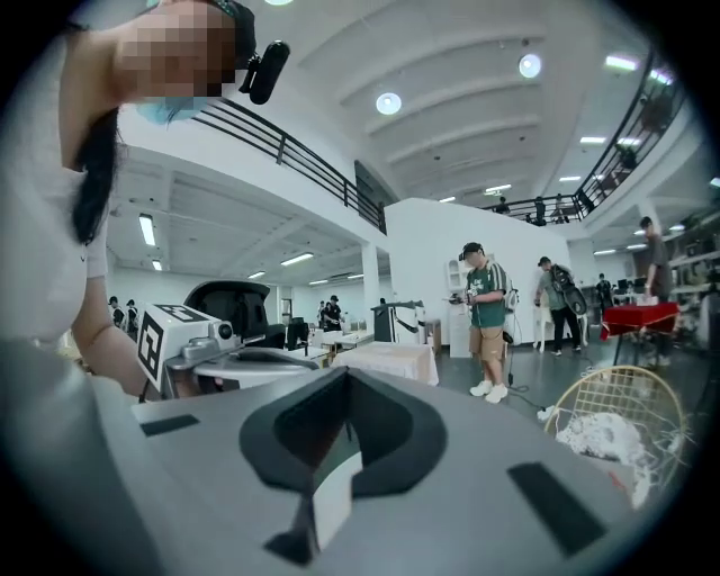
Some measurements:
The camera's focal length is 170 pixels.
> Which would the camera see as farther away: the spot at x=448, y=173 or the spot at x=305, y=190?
The spot at x=448, y=173
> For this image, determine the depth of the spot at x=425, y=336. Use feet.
10.1 ft
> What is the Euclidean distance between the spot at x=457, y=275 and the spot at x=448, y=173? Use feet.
14.3 ft
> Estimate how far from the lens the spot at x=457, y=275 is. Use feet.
10.1 ft
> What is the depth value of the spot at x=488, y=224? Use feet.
9.1 ft
